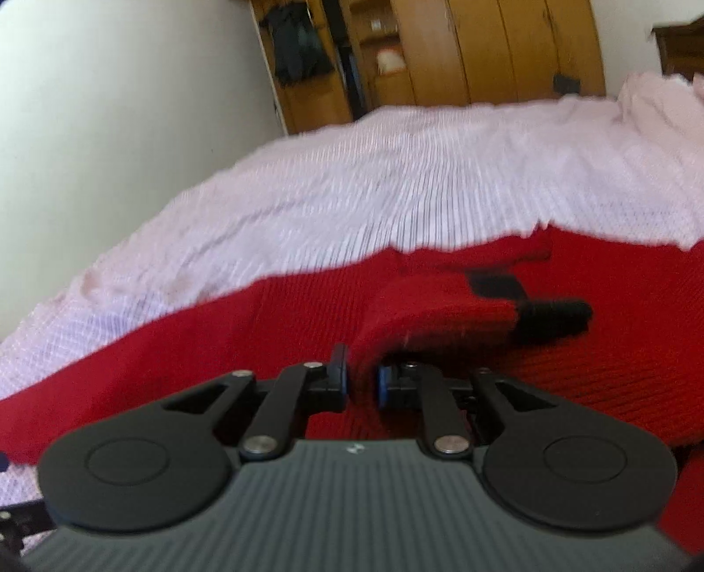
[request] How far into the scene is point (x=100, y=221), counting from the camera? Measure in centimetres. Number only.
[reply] 128.6
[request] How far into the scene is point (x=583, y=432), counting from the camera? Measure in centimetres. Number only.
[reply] 5.0
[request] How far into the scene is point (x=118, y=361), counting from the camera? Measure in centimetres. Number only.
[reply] 22.9
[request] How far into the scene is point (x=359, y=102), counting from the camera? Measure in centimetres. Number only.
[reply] 262.8
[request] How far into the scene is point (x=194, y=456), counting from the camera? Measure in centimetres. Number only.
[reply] 4.8
